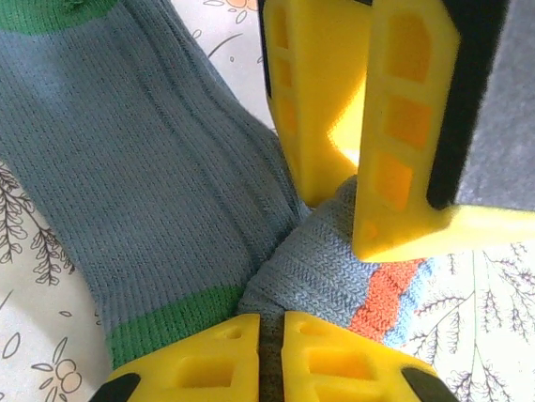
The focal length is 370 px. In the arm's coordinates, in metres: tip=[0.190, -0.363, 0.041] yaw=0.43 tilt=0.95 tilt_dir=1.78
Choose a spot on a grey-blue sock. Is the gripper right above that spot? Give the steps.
Grey-blue sock: at (138, 160)
Spot straight below the gripper: (270, 331)
Error right in the picture ~ -0.040 m
Error up in the picture ~ 0.055 m
Picture right, in the arm's axes = (cos(yaw), sin(yaw)) = (cos(0.43), sin(0.43)) = (0.909, 0.417)
Picture up, in the arm's axes = (-sin(yaw), cos(yaw)) = (-0.417, 0.909)
Move = error right * picture right + error up * picture up = -0.040 * (0.909, 0.417) + 0.055 * (-0.417, 0.909) = (-0.059, 0.033) m
New position = tip + move = (0.190, -0.363) + (-0.059, 0.033) = (0.131, -0.330) m
Length of the move = sqrt((-0.059)**2 + 0.033**2) = 0.068 m
Lined up (within 0.02 m)? 0.068 >= 0.02, so no
